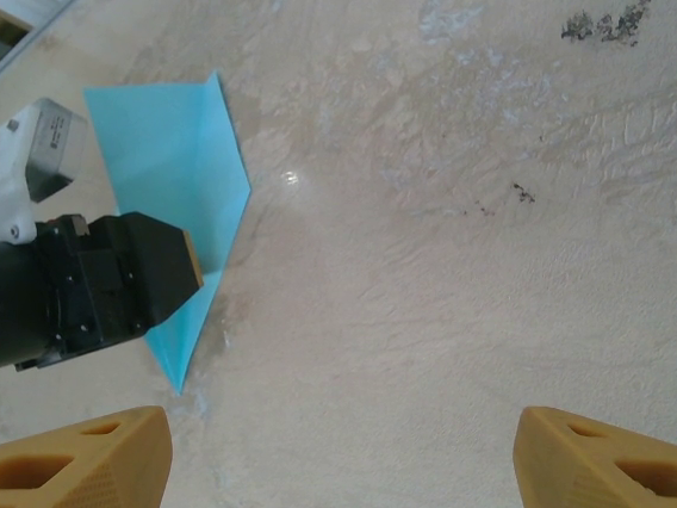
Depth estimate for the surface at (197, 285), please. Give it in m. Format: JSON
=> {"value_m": 0.263}
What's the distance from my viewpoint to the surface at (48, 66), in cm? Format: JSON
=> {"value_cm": 48.9}
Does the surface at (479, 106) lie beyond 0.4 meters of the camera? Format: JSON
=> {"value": false}
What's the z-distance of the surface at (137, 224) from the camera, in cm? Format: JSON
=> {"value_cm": 23.5}
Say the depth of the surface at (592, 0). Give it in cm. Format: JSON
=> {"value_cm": 19.4}
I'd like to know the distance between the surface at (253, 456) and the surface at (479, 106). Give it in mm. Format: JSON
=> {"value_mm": 214}
